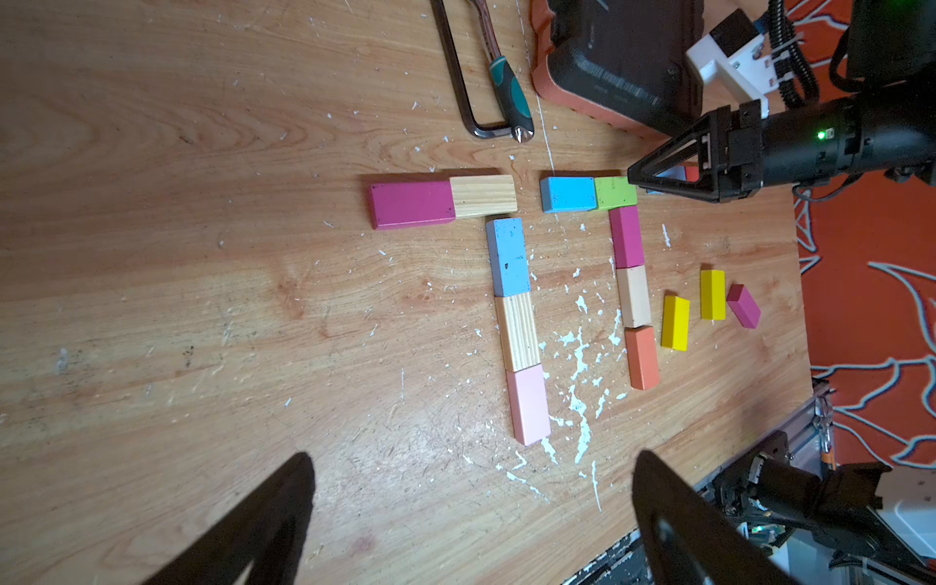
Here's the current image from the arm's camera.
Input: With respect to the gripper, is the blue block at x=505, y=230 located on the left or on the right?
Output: right
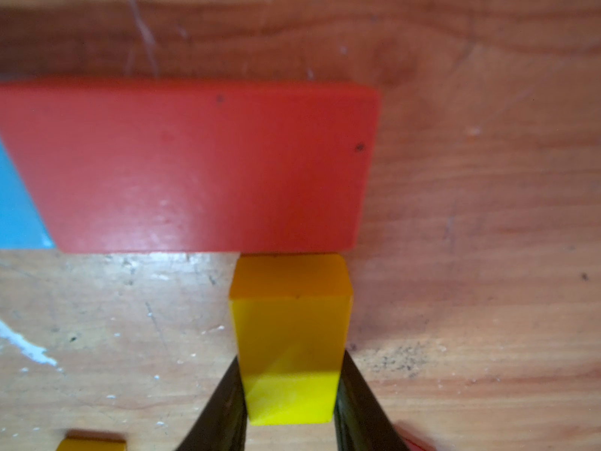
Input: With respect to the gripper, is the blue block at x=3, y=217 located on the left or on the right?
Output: left
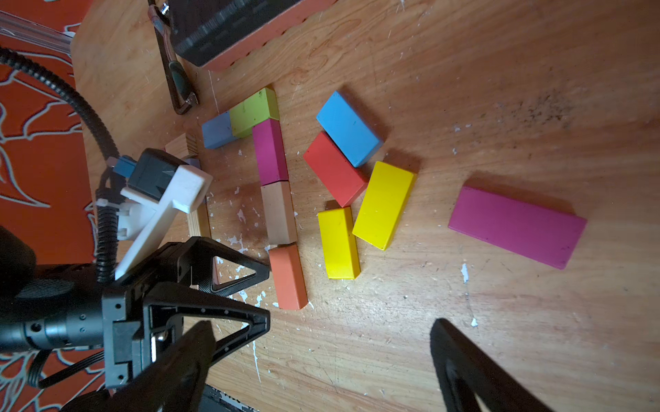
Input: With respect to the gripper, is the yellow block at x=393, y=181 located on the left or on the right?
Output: right
